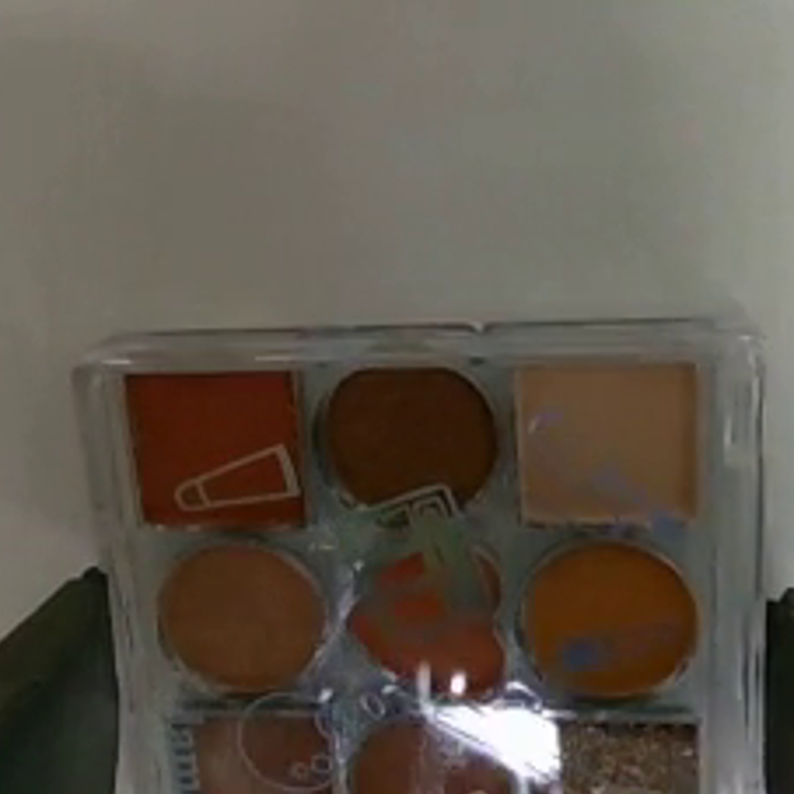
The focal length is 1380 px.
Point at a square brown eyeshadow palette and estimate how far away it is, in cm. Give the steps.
Position in the image: (438, 568)
Opposite edges: (117, 613), (760, 613)
Span in the image = 760 - 117 = 643 px
True span ≈ 6.5 cm
Depth = focal length × true span / span in the image = 1380 × 6.5 / 643 = 14.0 cm
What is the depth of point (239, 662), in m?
0.138
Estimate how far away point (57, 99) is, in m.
0.138
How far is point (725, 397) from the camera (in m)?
0.133
